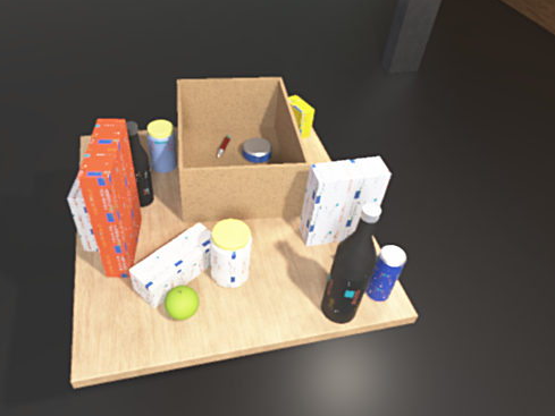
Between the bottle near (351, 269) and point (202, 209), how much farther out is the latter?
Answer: about 26.3 cm
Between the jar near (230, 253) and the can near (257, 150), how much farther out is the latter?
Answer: about 38.1 cm
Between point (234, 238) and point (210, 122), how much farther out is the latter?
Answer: about 47.3 cm
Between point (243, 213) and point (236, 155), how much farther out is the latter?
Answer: about 19.1 cm
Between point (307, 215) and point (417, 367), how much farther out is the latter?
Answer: about 51.5 cm
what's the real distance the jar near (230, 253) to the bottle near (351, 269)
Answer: about 24.0 cm
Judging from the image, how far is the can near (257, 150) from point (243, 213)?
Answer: about 24.2 cm
